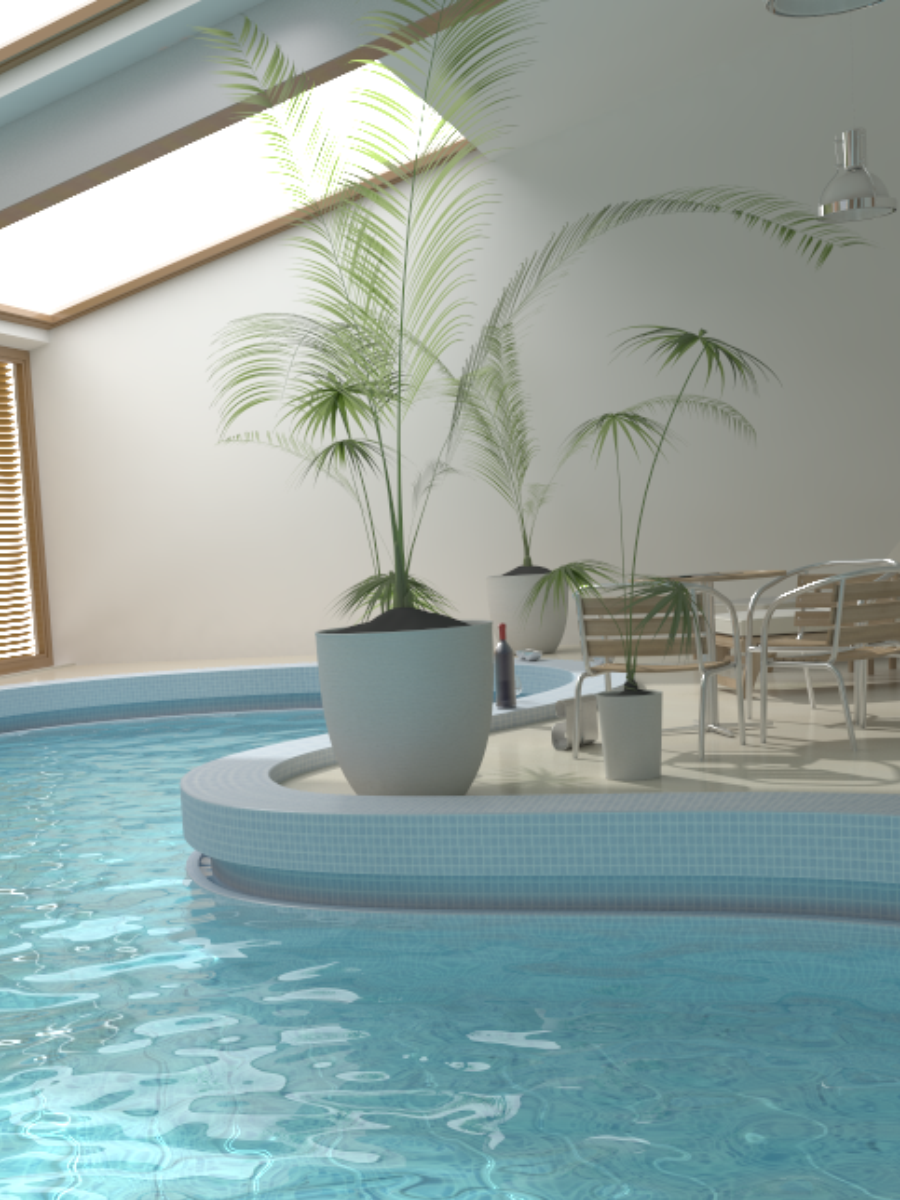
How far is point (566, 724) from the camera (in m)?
7.357
